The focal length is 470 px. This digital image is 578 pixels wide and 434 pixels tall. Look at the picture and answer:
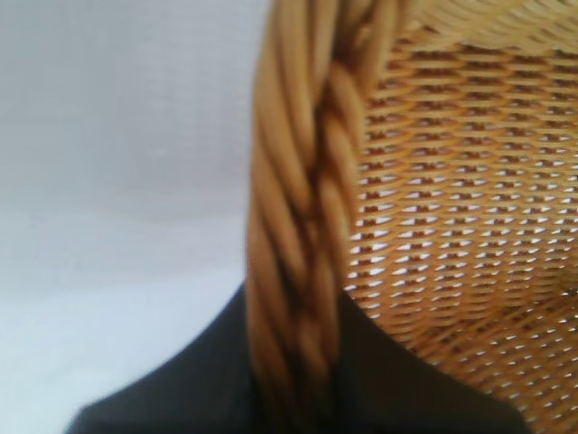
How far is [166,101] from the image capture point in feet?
0.680

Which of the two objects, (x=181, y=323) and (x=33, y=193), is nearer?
(x=33, y=193)

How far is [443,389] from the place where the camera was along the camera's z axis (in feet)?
0.210

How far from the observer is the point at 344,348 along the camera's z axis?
0.261 feet

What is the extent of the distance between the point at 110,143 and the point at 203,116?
4.2 cm

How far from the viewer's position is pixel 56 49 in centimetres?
18.6

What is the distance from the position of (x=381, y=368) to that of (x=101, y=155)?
17.3cm

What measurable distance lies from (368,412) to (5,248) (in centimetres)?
20.2

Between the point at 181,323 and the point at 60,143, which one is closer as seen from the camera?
the point at 60,143

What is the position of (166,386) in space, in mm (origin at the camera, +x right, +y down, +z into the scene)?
(-18, 25, 66)

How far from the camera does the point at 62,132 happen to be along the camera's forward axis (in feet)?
0.647

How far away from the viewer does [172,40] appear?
7.84 inches

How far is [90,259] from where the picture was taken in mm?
221

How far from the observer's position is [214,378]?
69 mm

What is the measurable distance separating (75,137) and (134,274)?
0.072 m

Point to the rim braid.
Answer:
(303, 227)

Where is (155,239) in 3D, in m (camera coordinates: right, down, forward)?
(-0.068, 0.017, 0.228)
